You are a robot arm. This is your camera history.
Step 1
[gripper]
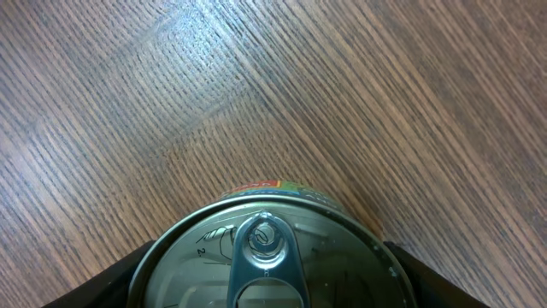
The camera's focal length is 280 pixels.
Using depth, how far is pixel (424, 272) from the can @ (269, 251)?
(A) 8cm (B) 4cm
B
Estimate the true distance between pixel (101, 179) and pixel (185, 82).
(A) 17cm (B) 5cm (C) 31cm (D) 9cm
B
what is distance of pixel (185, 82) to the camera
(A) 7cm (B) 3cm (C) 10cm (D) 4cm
C
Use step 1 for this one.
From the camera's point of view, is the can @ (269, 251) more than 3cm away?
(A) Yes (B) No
A
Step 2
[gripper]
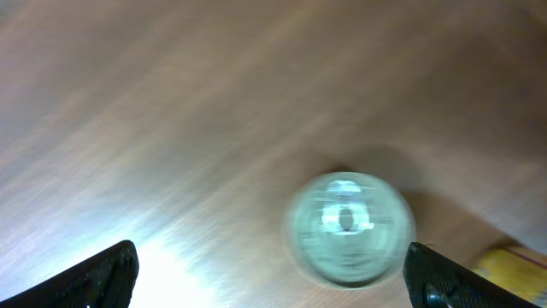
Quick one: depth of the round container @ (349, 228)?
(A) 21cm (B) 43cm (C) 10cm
A
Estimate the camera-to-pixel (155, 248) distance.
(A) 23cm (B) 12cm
A
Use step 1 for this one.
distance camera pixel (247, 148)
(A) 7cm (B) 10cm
B
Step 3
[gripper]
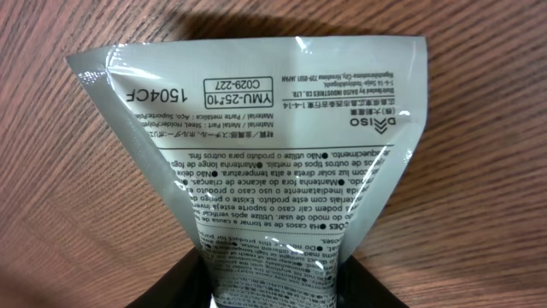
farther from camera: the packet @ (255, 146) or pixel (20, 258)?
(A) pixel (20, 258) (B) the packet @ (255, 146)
A
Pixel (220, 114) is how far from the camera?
7cm
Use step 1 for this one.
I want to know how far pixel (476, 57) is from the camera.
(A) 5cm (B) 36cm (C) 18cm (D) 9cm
D
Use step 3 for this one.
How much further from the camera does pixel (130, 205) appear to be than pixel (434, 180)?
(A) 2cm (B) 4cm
B
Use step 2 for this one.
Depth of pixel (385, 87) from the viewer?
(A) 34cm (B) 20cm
B
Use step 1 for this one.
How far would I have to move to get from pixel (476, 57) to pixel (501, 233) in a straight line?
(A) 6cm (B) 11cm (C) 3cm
A
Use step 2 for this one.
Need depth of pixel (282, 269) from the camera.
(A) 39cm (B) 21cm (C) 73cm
B
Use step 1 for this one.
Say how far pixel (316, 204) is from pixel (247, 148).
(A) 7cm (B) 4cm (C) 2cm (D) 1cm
B
